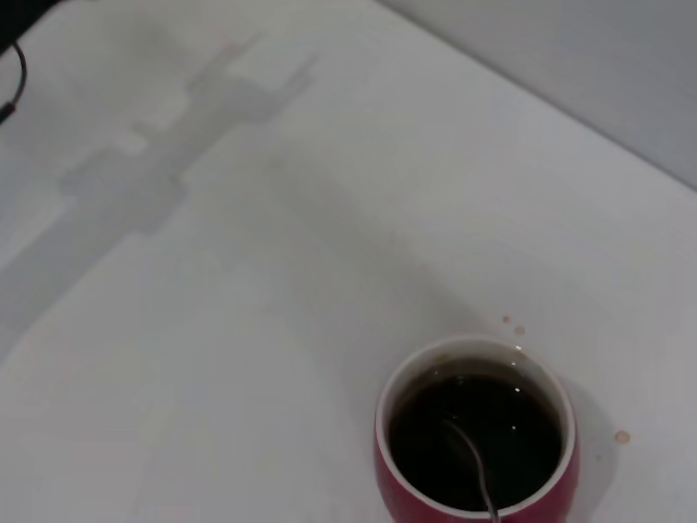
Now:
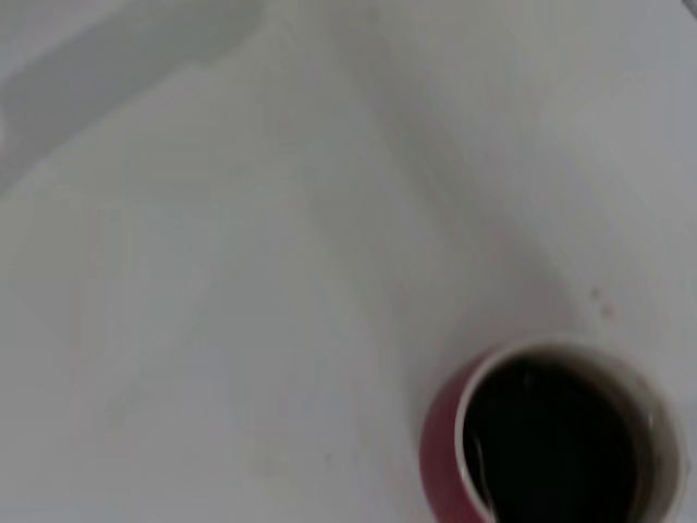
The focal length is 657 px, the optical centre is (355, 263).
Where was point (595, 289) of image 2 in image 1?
[504, 316]
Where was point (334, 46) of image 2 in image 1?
[248, 189]
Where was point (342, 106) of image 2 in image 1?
[263, 231]
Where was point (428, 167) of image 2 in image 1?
[343, 258]
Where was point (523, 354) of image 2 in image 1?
[431, 369]
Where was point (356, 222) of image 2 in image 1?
[293, 318]
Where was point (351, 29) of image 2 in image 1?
[258, 173]
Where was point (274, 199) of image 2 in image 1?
[221, 319]
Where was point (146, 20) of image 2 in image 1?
[93, 211]
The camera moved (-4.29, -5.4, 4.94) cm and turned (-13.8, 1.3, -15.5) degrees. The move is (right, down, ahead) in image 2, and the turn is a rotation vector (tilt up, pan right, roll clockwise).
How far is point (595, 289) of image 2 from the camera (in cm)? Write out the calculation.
Same point in image 1: (504, 316)
Lens distortion: small
Corrected for the turn = (504, 316) rotated by (13.8, -1.3, 15.5) degrees = (491, 195)
Disparity in x = 491 - 595 = -104 px
Pixels from centre = 491 - 355 = 136 px
Depth = (focal length · move right - pixels from centre · move ahead) / disparity = (657 · (-4.29) - 136 · 4.94) / (-104) = (-2818.53 - 671.84) / (-104) = -3490.37 / (-104) = 33.6 cm
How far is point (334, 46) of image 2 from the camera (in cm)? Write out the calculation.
Same point in image 1: (248, 189)
Lens distortion: small
Corrected for the turn = (248, 189) rotated by (13.8, -1.3, 15.5) degrees = (273, -8)
Disparity in x = 273 - 334 = -61 px
Pixels from centre = 273 - 355 = -82 px
Depth = (focal length · move right - pixels from centre · move ahead) / disparity = (657 · (-4.29) - (-82) · 4.94) / (-61) = (-2818.53 - (-405.08)) / (-61) = -2413.45 / (-61) = 39.6 cm
